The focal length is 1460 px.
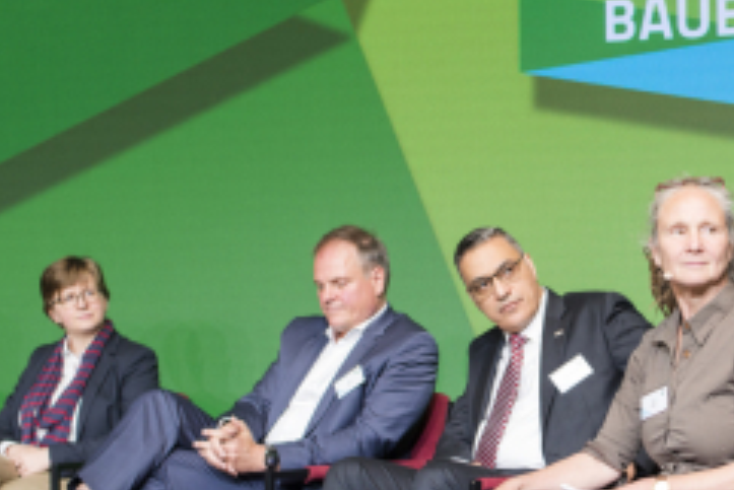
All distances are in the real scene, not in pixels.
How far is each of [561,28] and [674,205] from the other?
1.68m

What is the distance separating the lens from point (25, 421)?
4526 millimetres

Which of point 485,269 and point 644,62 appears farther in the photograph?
point 644,62

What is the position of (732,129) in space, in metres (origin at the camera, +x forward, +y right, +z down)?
(4.40, 1.11, -0.36)

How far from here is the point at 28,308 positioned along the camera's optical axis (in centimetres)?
521

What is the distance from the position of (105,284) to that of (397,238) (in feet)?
3.02

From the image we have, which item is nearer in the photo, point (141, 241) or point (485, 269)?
point (485, 269)

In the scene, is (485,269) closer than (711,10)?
Yes

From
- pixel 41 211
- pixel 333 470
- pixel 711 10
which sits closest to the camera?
pixel 333 470

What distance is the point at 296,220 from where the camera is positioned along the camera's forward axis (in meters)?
4.92

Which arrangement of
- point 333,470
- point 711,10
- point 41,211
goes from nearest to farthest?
point 333,470 → point 711,10 → point 41,211

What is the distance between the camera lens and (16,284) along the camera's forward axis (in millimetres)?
5238

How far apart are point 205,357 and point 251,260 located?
0.36m

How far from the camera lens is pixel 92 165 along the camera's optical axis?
203 inches

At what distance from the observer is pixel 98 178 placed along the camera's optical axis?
5.16 metres

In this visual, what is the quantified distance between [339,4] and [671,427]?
2436mm

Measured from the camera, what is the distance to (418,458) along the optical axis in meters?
3.86

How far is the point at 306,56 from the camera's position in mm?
4944

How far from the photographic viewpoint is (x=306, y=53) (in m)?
4.95

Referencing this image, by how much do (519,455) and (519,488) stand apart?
499mm

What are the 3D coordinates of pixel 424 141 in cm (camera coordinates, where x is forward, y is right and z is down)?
(478, 19, -33)

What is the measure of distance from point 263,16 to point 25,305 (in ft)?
4.24

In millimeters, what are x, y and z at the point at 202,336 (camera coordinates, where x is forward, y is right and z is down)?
(4994, -543, 308)
